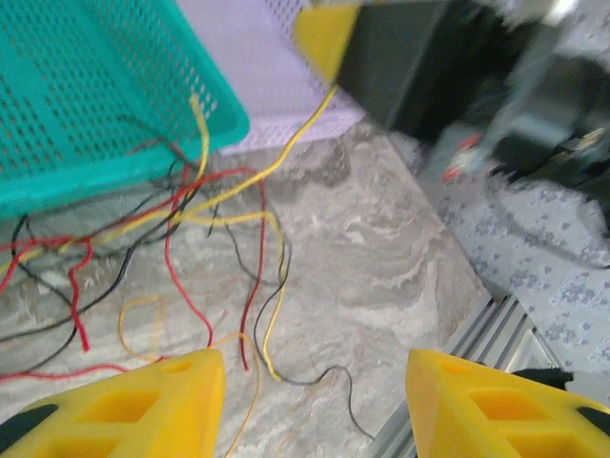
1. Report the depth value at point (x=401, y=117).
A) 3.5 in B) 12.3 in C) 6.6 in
C) 6.6 in
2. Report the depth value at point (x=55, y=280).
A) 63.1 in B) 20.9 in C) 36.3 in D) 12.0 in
D) 12.0 in
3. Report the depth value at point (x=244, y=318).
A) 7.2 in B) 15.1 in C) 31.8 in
B) 15.1 in
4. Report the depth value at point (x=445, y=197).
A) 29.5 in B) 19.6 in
A) 29.5 in
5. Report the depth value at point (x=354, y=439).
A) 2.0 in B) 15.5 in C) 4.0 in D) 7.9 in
B) 15.5 in
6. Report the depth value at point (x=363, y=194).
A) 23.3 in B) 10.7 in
A) 23.3 in
